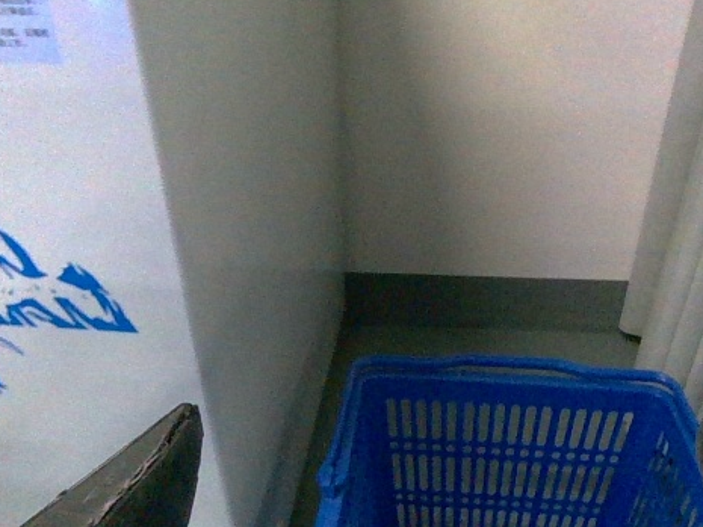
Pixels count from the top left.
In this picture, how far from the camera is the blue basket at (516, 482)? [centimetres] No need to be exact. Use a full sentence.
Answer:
The depth of the blue basket at (516, 482) is 67 cm.
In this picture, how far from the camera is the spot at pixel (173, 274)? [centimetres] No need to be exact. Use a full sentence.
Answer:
The depth of the spot at pixel (173, 274) is 33 cm.
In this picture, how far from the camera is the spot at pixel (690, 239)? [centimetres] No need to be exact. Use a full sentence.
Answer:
The depth of the spot at pixel (690, 239) is 74 cm.
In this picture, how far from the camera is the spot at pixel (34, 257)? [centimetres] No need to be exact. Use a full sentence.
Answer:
The depth of the spot at pixel (34, 257) is 33 cm.
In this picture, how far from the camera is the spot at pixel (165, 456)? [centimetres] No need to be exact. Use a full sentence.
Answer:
The depth of the spot at pixel (165, 456) is 8 cm.
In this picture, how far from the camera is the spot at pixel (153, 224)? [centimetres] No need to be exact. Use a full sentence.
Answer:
The depth of the spot at pixel (153, 224) is 32 cm.
